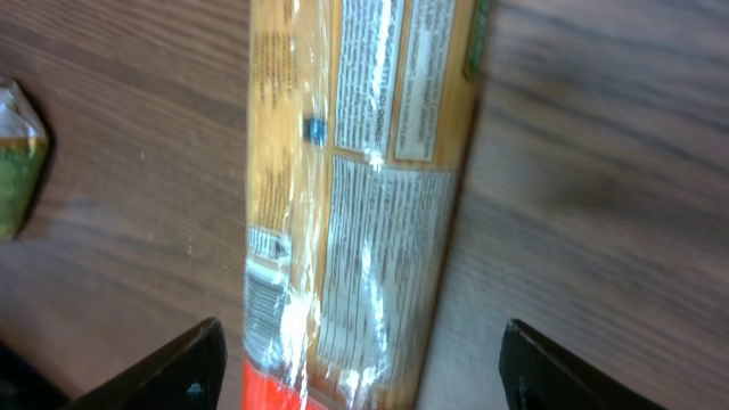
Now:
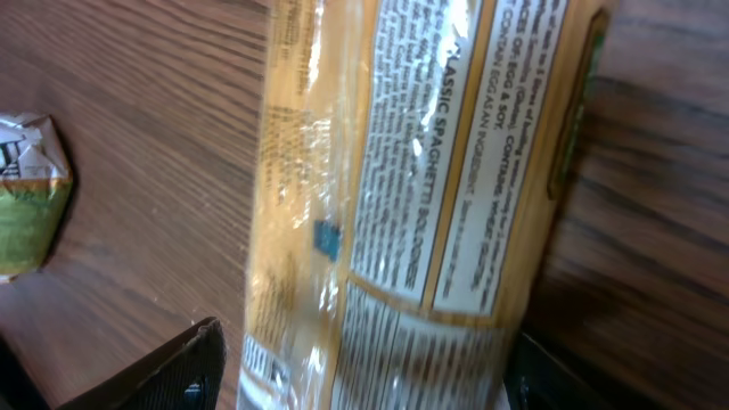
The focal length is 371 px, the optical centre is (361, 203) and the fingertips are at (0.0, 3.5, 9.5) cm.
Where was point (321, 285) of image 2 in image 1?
[312, 169]
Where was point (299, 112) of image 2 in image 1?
[285, 37]
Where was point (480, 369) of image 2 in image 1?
[428, 201]
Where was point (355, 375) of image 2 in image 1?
[342, 222]
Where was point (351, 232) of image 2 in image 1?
[333, 118]
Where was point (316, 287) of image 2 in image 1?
[308, 171]
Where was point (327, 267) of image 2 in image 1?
[316, 151]
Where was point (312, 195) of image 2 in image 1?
[301, 99]
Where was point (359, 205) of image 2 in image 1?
[338, 96]
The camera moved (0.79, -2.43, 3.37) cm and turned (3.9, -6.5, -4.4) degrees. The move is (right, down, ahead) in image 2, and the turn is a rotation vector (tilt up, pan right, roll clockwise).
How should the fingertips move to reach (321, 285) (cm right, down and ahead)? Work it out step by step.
Same point in image 1: (312, 169)
Lens distortion: small
Corrected for the turn = (312, 169) rotated by (-3.9, 6.5, 4.4) degrees = (356, 193)
Disparity in y = 193 - 285 = -92 px
Pixels from centre = 193 - 203 = -10 px
Depth = (focal length × move down - pixels from centre × move ahead) / disparity = (371 × (-2.43) - (-10) × 3.37) / (-92) = (-901.53 - (-33.7)) / (-92) = -867.83 / (-92) = 9.4 cm
Right of the camera = (x - centre x) × depth / focal length = (321 - 361) × 9.4 / 371 = -1.0 cm
Down from the camera = (y - centre y) × depth / focal length = (285 - 203) × 9.4 / 371 = 2.1 cm
Offset = (right, down, depth) - fingertips = (-1.0, 2.1, 9.4) - (0.0, 3.5, 9.5) = (-1.0, -1.4, -0.1) cm
Between the fingers? maybe
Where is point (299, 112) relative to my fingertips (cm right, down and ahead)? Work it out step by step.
Same point in image 1: (285, 37)
Lens distortion: small
Corrected for the turn = (285, 37) rotated by (-3.9, 6.5, 4.4) degrees = (341, 65)
Disparity in y = 65 - 112 = -47 px
Pixels from centre = 65 - 203 = -138 px
Depth = (focal length × move down - pixels from centre × move ahead) / disparity = (371 × (-2.43) - (-138) × 3.37) / (-47) = (-901.53 - (-465.06)) / (-47) = -436.47 / (-47) = 9.3 cm
Right of the camera = (x - centre x) × depth / focal length = (299 - 361) × 9.3 / 371 = -1.6 cm
Down from the camera = (y - centre y) × depth / focal length = (112 - 203) × 9.3 / 371 = -2.3 cm
Offset = (right, down, depth) - fingertips = (-1.6, -2.3, 9.3) - (0.0, 3.5, 9.5) = (-1.6, -5.8, -0.2) cm
Between the fingers? no
